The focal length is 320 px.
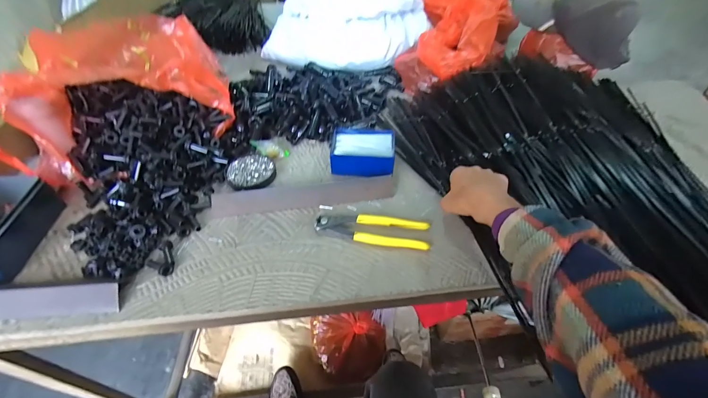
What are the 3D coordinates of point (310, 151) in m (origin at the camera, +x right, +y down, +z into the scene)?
(-0.083, -0.092, 0.615)

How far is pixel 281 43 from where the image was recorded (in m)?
0.86

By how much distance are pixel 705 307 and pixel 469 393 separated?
860 millimetres

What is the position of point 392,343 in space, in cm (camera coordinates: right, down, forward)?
(13.2, 48.8, 107.8)

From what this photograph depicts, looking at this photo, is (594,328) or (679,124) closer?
(594,328)

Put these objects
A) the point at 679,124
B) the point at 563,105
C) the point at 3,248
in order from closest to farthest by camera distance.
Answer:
the point at 3,248 < the point at 563,105 < the point at 679,124

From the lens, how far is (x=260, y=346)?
1.01m

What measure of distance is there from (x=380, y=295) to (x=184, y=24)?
67.9 centimetres

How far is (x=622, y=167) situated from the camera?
0.44 meters

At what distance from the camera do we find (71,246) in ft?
1.50

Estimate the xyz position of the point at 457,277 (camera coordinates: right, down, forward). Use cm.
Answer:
(13.6, 10.3, 41.8)

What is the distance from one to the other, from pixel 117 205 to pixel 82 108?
24.0 centimetres

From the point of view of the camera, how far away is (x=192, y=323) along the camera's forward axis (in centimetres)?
39.0

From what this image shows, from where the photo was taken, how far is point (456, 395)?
1.02 metres

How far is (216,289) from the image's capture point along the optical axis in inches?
15.91

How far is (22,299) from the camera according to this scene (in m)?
0.39

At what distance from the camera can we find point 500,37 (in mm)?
989

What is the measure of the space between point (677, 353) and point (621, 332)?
29 millimetres

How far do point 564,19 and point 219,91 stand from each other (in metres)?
0.74

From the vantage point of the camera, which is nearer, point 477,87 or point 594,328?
point 594,328

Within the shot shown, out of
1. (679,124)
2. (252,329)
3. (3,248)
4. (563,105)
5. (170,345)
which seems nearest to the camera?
(3,248)

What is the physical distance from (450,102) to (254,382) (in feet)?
3.10
